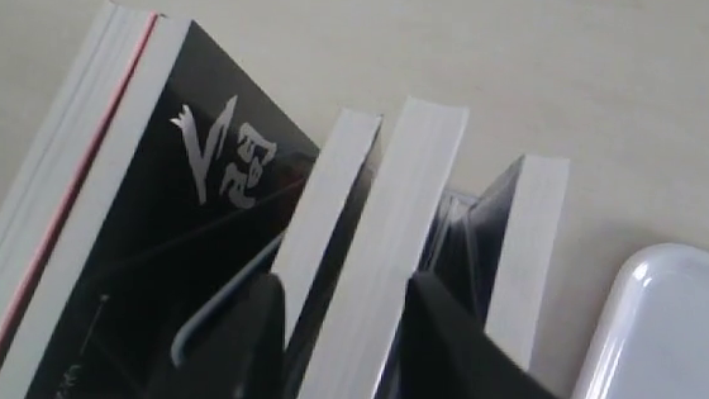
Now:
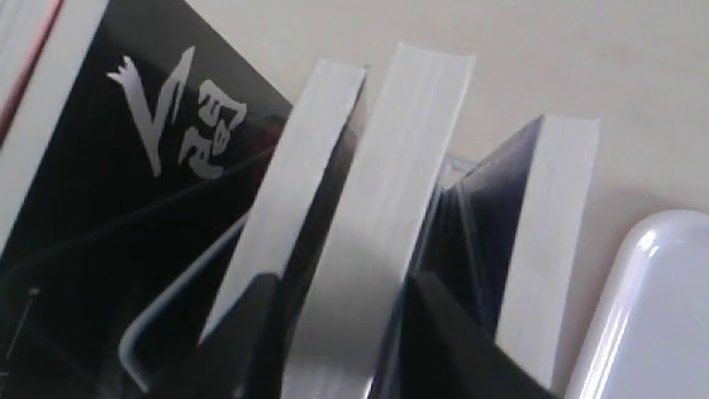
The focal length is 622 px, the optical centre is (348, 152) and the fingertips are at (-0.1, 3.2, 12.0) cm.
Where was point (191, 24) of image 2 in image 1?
[236, 78]
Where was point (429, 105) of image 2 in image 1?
[431, 147]
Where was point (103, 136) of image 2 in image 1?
[162, 173]
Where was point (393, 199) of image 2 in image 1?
[400, 228]
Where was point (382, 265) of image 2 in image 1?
[391, 284]
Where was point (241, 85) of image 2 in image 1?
[272, 127]
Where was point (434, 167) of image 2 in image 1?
[435, 200]
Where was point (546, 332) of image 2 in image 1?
[523, 342]
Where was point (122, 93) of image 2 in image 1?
[180, 134]
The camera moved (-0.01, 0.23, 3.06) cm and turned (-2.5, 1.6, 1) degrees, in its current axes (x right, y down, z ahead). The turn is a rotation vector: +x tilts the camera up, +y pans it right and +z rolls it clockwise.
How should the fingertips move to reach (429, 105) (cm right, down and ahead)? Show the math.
Match in image 1: (431, 147)
Lens distortion: small
With the camera's turn undone = (431, 147) rotated by (2.5, -1.6, -1) degrees = (413, 119)
Shift in x = 413 − 429 = -16 px
Pixels from centre = 413 − 348 = 65 px
Depth = (focal length × move right − pixels from centre × move ahead) ÷ shift = (622 × (-0.01) − 65 × 3.06) ÷ (-16) = (-6.22 − 198.9) ÷ (-16) = -205.12 ÷ (-16) = 12.8 cm
Right of the camera = (x − centre x) × depth ÷ focal length = (429 − 348) × 12.8 ÷ 622 = 1.7 cm
Down from the camera = (y − centre y) × depth ÷ focal length = (105 − 152) × 12.8 ÷ 622 = -1.0 cm
From the fingertips = (right, down, depth) − fingertips = (1.7, -1.0, 12.8) − (-0.1, 3.2, 12.0) = (1.8, -4.2, 0.8) cm
Is that point where the fingertips would close? no
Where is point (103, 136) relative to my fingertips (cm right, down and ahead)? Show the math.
Match in image 1: (162, 173)
Lens distortion: small
With the camera's turn undone = (162, 173) rotated by (2.5, -1.6, -1) degrees = (143, 149)
Shift in x = 143 − 103 = 40 px
Pixels from centre = 143 − 348 = -205 px
Depth = (focal length × move right − pixels from centre × move ahead) ÷ shift = (622 × (-0.01) − (-205) × 3.06) ÷ 40 = (-6.22 − (-627.3)) ÷ 40 = 621.08 ÷ 40 = 15.5 cm
Right of the camera = (x − centre x) × depth ÷ focal length = (103 − 348) × 15.5 ÷ 622 = -6.1 cm
Down from the camera = (y − centre y) × depth ÷ focal length = (136 − 152) × 15.5 ÷ 622 = -0.4 cm
From the fingertips = (right, down, depth) − fingertips = (-6.1, -0.4, 15.5) − (-0.1, 3.2, 12.0) = (-6.0, -3.6, 3.5) cm
Is that point where the fingertips would close? no
